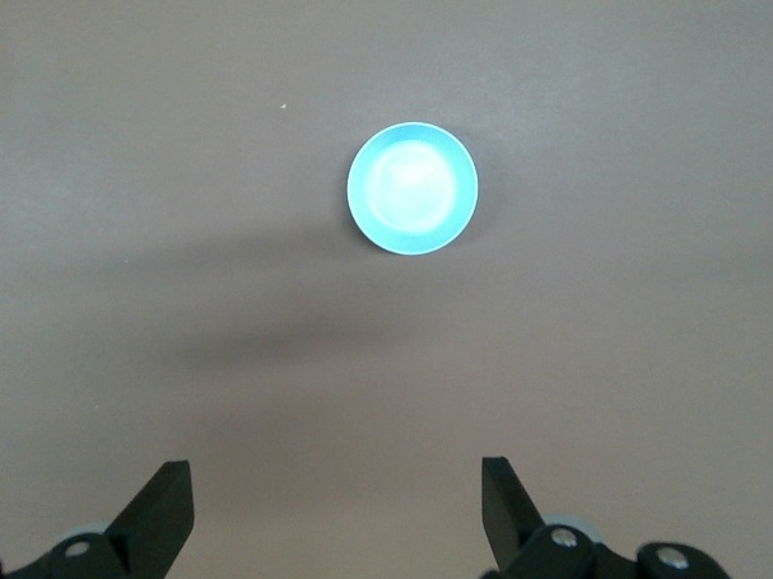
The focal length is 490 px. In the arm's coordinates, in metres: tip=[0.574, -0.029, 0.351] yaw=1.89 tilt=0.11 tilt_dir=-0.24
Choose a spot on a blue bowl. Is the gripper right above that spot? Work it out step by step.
Blue bowl: at (413, 174)
Spot straight below the gripper: (376, 273)
Offset right in the picture ≈ 0.038 m
Offset up in the picture ≈ 0.100 m
Picture right, in the arm's axes = (cos(yaw), sin(yaw)) = (cos(1.89), sin(1.89)) = (-0.314, 0.949)
Picture up, in the arm's axes = (-sin(yaw), cos(yaw)) = (-0.949, -0.314)
Move = offset right * picture right + offset up * picture up = 0.038 * (-0.314, 0.949) + 0.100 * (-0.949, -0.314) = (-0.107, 0.005) m
Goal = tip + move = (0.574, -0.029) + (-0.107, 0.005) = (0.467, -0.024) m
Distance to move = sqrt((-0.107)^2 + 0.005^2) = 0.107 m
Lined up (within 0.02 m)? 0.107 >= 0.02, so no
